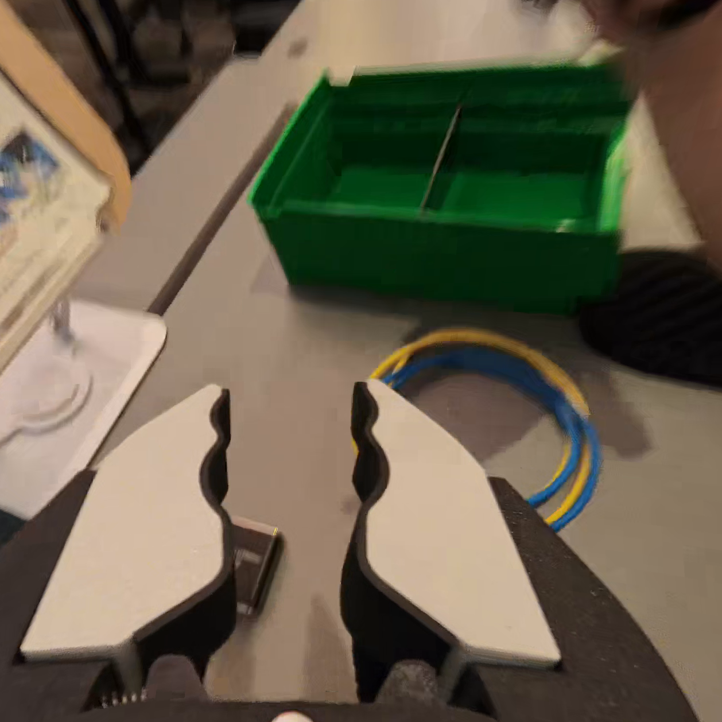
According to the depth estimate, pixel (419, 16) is eight hundred fifty-eight millimetres from the camera.
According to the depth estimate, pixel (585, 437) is three hundred fifty-nine millimetres from the camera.
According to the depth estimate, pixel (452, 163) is five hundred fifty-four millimetres from the camera.
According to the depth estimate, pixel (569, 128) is four hundred ninety-nine millimetres from the camera.
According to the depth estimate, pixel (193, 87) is two thousand two hundred ninety-six millimetres from the camera.
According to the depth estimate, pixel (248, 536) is three hundred eleven millimetres from the camera.
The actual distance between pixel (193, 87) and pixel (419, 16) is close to one thousand eight hundred forty-nine millimetres.
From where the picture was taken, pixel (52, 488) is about three hundred sixty millimetres away.
